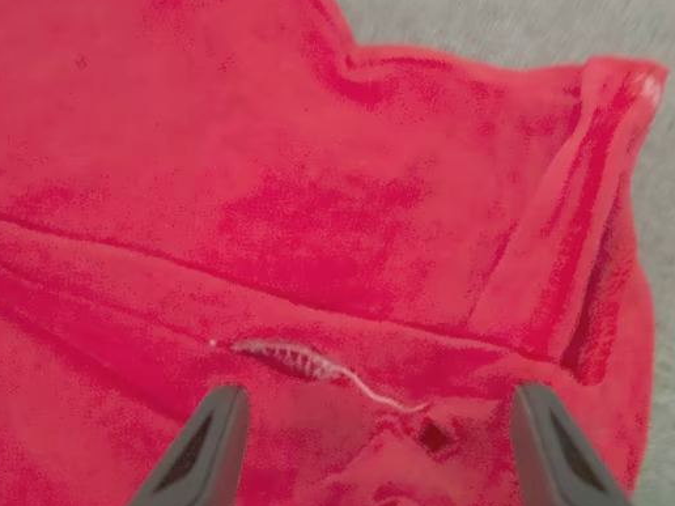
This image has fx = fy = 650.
The spot at (151, 102) is how far from the camera? A rough figure will do. 7 in
the depth at the spot at (106, 11)? A rough figure will do. 8 in
What distance separates the spot at (491, 485) from the spot at (106, 11)? A rough figure will do. 7 in
what is distance between the spot at (101, 0) and the spot at (151, 102)
A rough figure will do. 2 in
How far from the spot at (41, 4) is the spot at (4, 391)? A rough figure will do. 5 in
The spot at (4, 391) is it farther from camera than the spot at (101, 0)? (yes/no) no
What's the z-distance of the spot at (41, 4) from the camera? A rough figure will do. 8 in
If I'm looking through this camera, how far away is the spot at (491, 485)? A rough figure will do. 5 in
